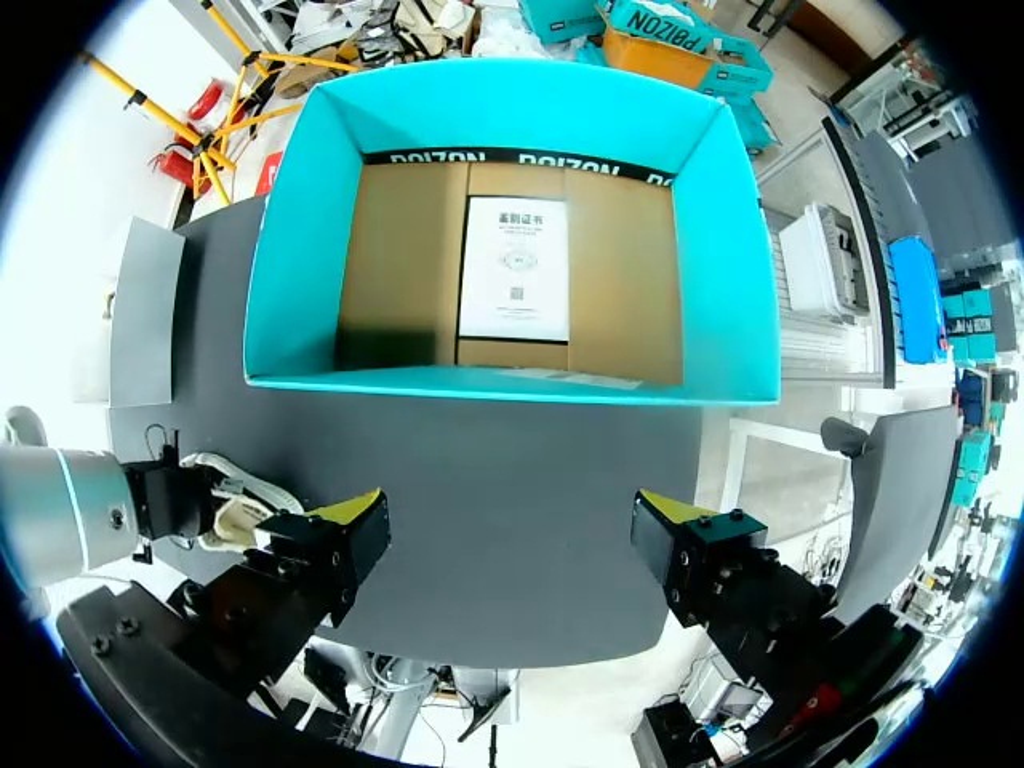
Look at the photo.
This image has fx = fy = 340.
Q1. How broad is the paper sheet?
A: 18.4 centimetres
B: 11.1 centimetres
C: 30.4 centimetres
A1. B

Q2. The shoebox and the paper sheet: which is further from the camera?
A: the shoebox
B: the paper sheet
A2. B

